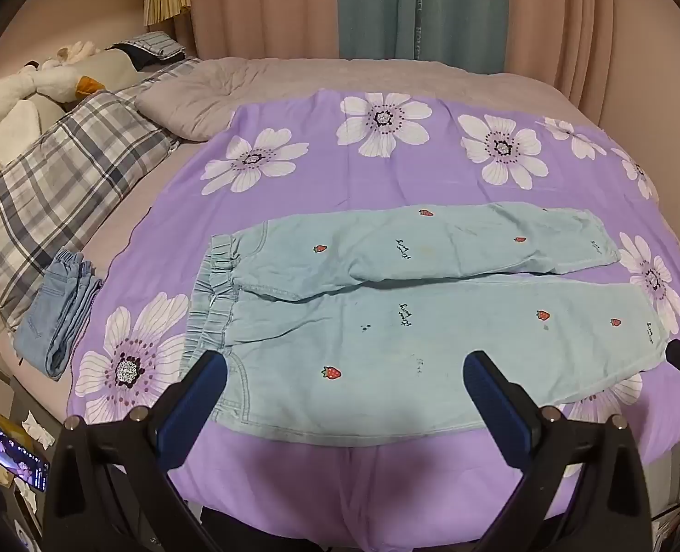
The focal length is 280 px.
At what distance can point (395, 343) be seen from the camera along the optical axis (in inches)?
11.02

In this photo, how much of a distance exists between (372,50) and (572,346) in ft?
4.44

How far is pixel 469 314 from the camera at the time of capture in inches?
11.55

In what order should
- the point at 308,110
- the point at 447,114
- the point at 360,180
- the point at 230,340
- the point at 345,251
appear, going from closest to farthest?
the point at 230,340
the point at 345,251
the point at 360,180
the point at 447,114
the point at 308,110

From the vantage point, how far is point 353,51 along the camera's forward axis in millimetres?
1014

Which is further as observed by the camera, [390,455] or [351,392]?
[351,392]

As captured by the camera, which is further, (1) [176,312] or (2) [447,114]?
(2) [447,114]

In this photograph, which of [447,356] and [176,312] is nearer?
[447,356]

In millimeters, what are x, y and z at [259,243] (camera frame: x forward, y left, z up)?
(383, 113, 46)

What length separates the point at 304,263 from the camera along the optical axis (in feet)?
1.16

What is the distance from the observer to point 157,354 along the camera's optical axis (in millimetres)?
281

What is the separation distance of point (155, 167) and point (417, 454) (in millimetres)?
851

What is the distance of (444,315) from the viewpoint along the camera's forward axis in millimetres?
295

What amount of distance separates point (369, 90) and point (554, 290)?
73.5 centimetres

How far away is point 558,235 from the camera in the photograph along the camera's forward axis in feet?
1.22

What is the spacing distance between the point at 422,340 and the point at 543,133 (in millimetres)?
642

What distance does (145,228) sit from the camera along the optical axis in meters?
0.45

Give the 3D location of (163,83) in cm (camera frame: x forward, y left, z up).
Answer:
(60.4, 57.0, 60.8)

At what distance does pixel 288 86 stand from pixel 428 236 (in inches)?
30.17

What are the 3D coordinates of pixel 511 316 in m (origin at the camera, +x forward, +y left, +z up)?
(0.285, -0.201, -0.048)

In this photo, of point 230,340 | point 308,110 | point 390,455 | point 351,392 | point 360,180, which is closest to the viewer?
point 390,455

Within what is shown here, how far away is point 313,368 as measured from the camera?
0.884 ft

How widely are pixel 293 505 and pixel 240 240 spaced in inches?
13.17
